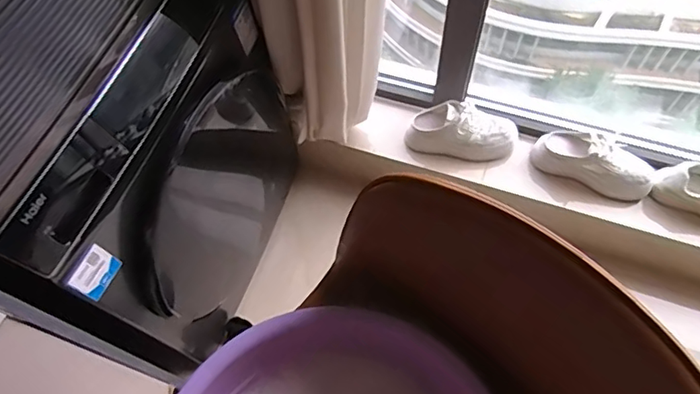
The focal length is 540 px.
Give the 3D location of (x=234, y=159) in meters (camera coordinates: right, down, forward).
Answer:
(-0.298, -0.098, 1.380)

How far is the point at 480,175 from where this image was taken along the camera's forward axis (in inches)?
54.88

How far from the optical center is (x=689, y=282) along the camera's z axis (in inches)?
56.26

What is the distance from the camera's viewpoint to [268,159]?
1.422 m

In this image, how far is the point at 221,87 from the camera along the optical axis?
88.0 cm

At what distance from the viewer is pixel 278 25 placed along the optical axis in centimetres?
101.4

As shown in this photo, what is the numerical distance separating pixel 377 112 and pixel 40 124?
89.0 centimetres

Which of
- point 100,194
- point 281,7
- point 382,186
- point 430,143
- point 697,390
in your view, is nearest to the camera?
point 697,390

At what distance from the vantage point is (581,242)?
1435 millimetres

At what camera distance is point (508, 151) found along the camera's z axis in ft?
4.444

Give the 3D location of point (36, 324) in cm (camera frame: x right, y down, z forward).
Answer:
(-41.3, 16.7, 70.9)

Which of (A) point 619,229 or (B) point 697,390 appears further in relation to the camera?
(A) point 619,229

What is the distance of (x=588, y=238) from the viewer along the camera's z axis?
1.429 m

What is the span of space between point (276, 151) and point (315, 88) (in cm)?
32.8

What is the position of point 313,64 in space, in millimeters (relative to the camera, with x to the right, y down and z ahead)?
(-74, -265, 1071)

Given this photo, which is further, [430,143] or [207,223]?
[430,143]

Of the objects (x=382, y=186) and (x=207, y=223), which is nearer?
(x=382, y=186)

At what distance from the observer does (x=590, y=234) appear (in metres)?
1.423

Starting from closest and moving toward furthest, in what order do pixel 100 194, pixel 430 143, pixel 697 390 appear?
1. pixel 697 390
2. pixel 100 194
3. pixel 430 143

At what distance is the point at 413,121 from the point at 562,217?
1.527 feet

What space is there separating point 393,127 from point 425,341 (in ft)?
3.096

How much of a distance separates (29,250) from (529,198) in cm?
112.6

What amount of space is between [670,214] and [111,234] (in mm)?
1228
